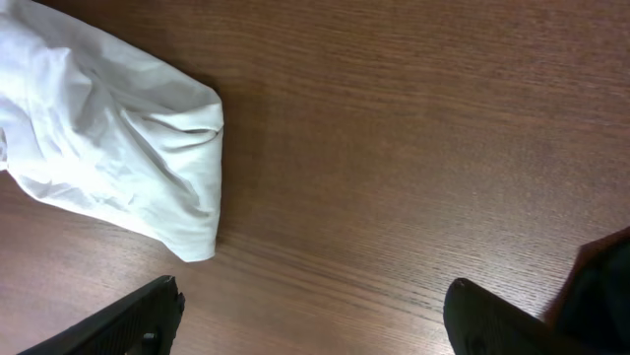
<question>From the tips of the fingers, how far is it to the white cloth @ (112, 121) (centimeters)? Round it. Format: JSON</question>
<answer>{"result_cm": 23}</answer>
